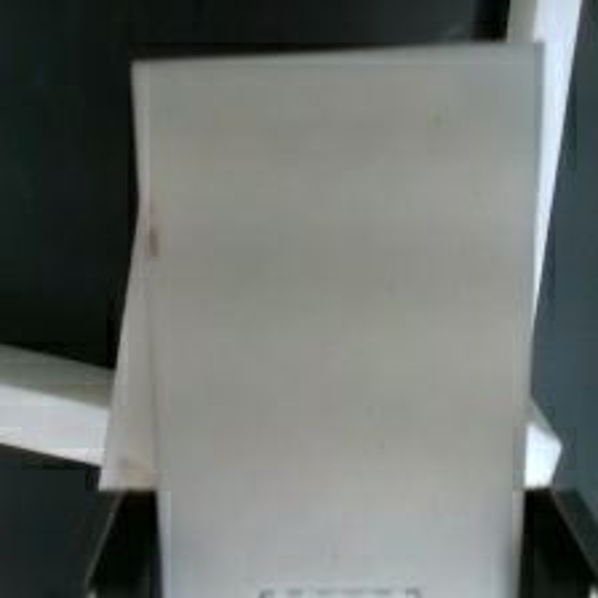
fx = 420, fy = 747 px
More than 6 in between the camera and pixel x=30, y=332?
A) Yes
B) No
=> A) Yes
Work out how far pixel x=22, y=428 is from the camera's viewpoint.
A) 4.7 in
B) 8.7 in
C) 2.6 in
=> B) 8.7 in
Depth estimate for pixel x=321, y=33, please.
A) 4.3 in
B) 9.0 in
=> B) 9.0 in
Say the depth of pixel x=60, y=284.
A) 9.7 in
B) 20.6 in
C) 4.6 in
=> A) 9.7 in
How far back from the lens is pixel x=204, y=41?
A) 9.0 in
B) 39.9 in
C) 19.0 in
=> A) 9.0 in
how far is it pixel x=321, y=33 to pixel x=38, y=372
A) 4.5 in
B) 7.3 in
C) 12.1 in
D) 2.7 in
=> B) 7.3 in
